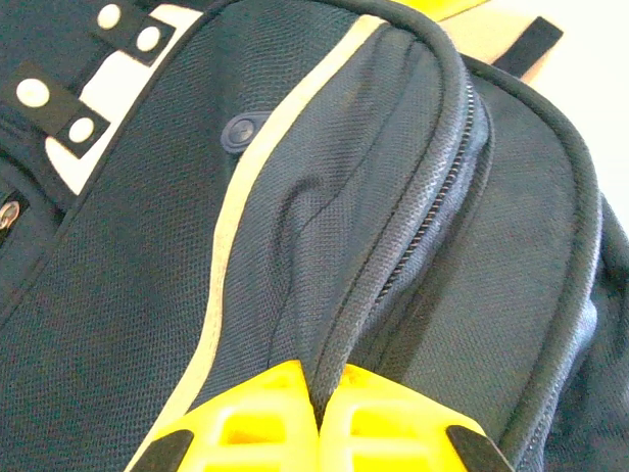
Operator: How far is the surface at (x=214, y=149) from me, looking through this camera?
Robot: 150 millimetres, roughly.
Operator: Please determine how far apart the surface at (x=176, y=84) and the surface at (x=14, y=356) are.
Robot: Just about 127 millimetres.
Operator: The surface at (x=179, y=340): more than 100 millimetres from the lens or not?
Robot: yes
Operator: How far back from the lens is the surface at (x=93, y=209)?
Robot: That's 168 millimetres.
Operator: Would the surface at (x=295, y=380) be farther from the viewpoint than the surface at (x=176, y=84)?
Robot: no
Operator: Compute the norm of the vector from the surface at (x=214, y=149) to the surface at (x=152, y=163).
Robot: They're about 31 millimetres apart.
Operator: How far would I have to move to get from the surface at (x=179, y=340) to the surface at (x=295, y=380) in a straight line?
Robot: Roughly 73 millimetres.
